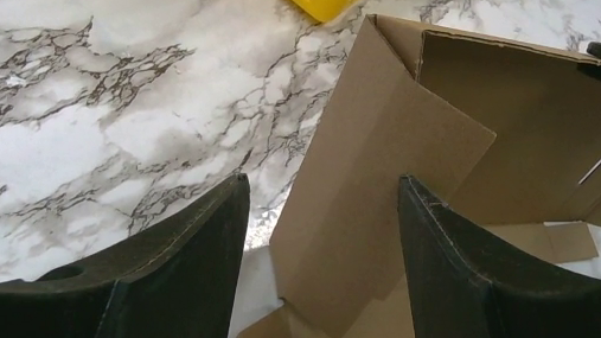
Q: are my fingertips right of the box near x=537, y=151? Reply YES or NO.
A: NO
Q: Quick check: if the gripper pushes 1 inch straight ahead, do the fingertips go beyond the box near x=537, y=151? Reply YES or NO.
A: NO
